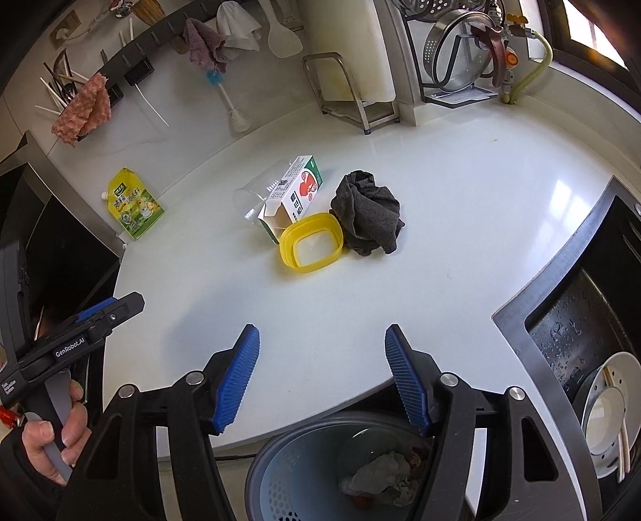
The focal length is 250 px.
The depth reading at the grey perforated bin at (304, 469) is 30.5 cm.
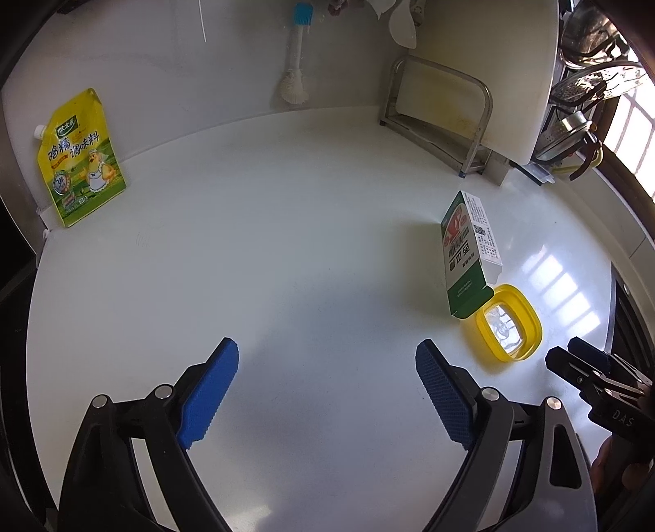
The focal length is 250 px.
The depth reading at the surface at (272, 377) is 15.4 cm.
